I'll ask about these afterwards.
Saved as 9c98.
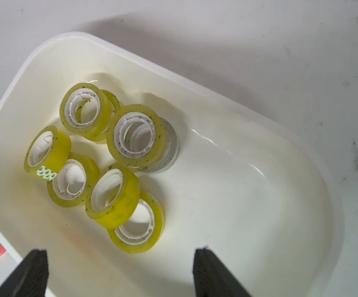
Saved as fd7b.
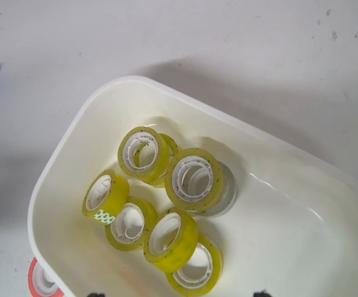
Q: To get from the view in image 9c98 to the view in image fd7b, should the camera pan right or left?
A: left
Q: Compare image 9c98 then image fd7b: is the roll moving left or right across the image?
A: right
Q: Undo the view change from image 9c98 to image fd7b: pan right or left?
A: right
